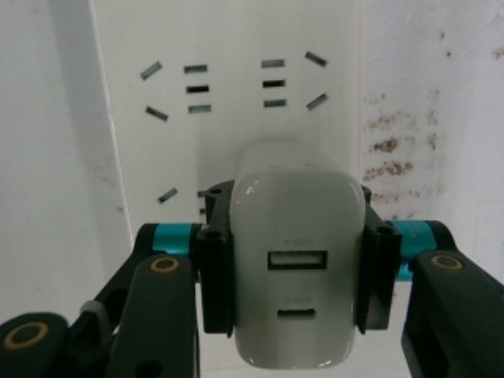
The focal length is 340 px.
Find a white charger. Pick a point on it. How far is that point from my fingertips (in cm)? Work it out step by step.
Where the fingertips would meet: at (275, 208), depth ≈ 11.2 cm
White charger: at (298, 200), depth ≈ 7.5 cm
Forward = object depth - fingertip depth = 7.5 - 11.2 = -3.7 cm
Right of the fingertips ≈ 0.2 cm
Down from the fingertips ≈ -0.4 cm
Straight-line distance = √(forward² + right² + down²) = √((-3.7)² + 0.2² + (-0.4)²) = 3.7 cm
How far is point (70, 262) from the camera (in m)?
0.16
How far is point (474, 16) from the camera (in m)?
0.14
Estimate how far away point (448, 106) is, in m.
0.15
